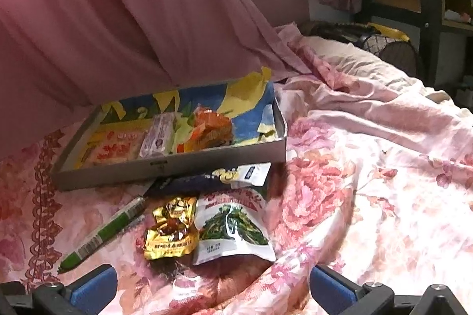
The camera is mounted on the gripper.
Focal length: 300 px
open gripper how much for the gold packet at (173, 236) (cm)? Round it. About 6 centimetres.
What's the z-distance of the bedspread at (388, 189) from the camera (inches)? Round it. Close to 13 inches.
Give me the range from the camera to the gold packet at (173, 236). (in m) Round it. The gold packet at (173, 236) sits about 0.33 metres away.
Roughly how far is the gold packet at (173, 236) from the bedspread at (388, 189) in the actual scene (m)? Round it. The distance is about 0.27 metres.
